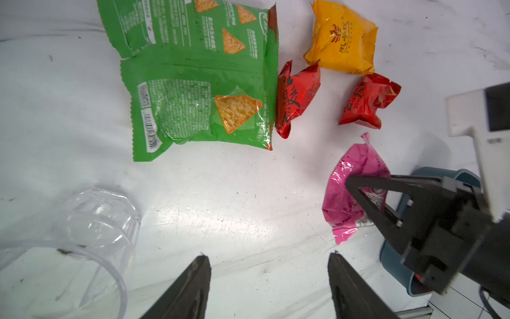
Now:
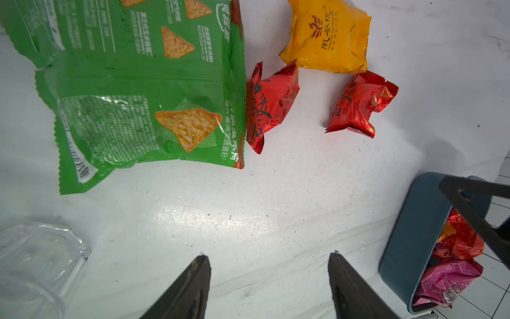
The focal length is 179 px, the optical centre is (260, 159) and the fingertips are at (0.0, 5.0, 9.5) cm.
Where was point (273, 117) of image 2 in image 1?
[301, 106]
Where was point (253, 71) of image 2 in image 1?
[282, 69]
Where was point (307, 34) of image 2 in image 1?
[328, 40]
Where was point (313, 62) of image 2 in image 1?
[332, 62]
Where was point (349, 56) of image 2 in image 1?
[361, 59]
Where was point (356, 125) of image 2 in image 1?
[365, 118]
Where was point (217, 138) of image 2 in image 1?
[256, 122]
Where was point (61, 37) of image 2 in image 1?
[154, 34]
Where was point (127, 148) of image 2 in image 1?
[187, 126]
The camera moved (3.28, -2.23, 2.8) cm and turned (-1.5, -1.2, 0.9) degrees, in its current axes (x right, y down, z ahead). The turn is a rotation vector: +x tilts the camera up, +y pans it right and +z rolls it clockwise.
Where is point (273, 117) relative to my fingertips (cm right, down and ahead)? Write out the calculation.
In image 1: (301, 106)
Lens distortion: small
Without the rotation = (301, 106) rotated by (1.5, 1.2, -0.9) degrees = (304, 100)
Disparity in x = 304 - 273 = 31 px
Pixels from centre = 304 - 260 = 44 px
Depth = (focal length × move right - pixels from centre × move ahead) / disparity = (179 × 3.28 - 44 × 2.8) / 31 = (587.12 - 123.2) / 31 = 463.92 / 31 = 15.0 cm
Right of the camera ≈ 1.1 cm
Down from the camera ≈ -3.3 cm
From the fingertips = (right, down, depth) - fingertips = (1.1, -3.3, 15.0) - (0.0, 5.0, 9.5) = (1.1, -8.3, 5.5) cm
Would closing now pinch that exact spot? no
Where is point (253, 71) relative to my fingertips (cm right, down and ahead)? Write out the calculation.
In image 1: (282, 69)
Lens distortion: small
Without the rotation = (282, 69) rotated by (1.5, 1.2, -0.9) degrees = (285, 62)
Disparity in x = 285 - 253 = 32 px
Pixels from centre = 285 - 260 = 25 px
Depth = (focal length × move right - pixels from centre × move ahead) / disparity = (179 × 3.28 - 25 × 2.8) / 32 = (587.12 - 70) / 32 = 517.12 / 32 = 16.2 cm
Right of the camera ≈ -0.6 cm
Down from the camera ≈ -7.4 cm
From the fingertips = (right, down, depth) - fingertips = (-0.6, -7.4, 16.2) - (0.0, 5.0, 9.5) = (-0.6, -12.4, 6.7) cm
Would closing now pinch that exact spot? no
